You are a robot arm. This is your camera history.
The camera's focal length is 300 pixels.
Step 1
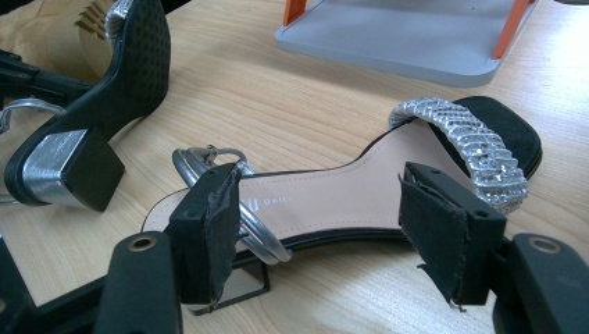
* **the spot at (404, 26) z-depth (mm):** 324
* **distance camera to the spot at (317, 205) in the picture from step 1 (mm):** 164
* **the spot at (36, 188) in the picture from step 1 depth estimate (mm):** 211
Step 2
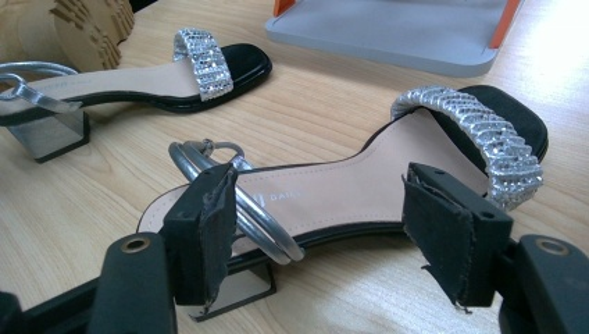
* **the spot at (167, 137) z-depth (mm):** 268
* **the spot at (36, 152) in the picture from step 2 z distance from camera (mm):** 267
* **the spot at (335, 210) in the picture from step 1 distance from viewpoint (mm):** 163
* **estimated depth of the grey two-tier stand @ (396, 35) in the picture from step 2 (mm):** 294
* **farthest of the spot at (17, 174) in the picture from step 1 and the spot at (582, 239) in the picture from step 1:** spot at (17, 174) in the picture from step 1
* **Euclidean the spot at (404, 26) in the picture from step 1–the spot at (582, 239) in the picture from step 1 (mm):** 254
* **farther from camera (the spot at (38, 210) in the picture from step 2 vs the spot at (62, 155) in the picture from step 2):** spot at (62, 155) in the picture from step 2
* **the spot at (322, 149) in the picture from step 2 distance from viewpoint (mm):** 226
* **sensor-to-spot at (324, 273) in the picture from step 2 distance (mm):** 167
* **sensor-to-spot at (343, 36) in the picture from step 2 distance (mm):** 307
